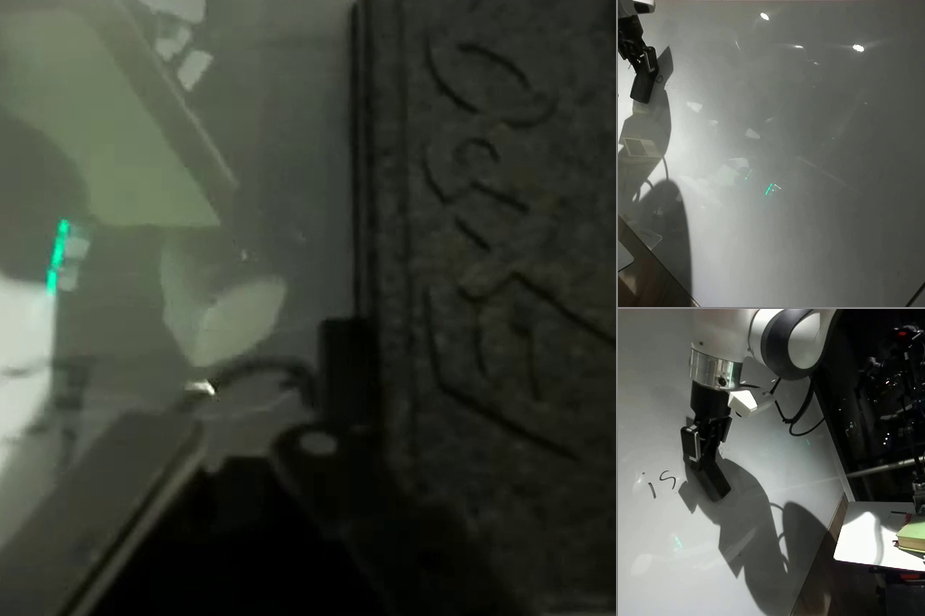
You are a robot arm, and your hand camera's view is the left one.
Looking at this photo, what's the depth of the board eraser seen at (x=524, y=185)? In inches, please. 6 inches from the camera.
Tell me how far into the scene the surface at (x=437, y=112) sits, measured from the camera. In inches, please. The camera is 6 inches from the surface at (x=437, y=112).
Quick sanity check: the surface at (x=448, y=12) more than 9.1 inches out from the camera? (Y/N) N
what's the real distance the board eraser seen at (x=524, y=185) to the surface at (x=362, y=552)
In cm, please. I'd say 8 centimeters.
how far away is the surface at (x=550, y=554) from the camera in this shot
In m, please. 0.14 meters, roughly.
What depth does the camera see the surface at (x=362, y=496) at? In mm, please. The camera is 108 millimeters from the surface at (x=362, y=496).
